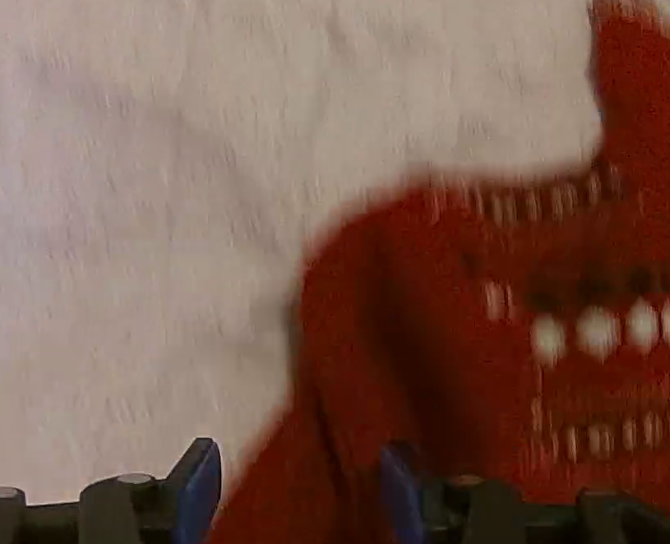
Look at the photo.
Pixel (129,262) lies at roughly 0.21 m from the camera.
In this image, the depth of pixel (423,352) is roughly 0.21 m.
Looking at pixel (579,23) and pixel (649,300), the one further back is pixel (579,23).
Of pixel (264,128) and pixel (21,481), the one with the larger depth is pixel (264,128).
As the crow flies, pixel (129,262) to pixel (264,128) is 0.08 m.
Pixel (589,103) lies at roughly 0.31 m from the camera.
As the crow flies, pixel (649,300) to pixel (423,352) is 0.11 m.
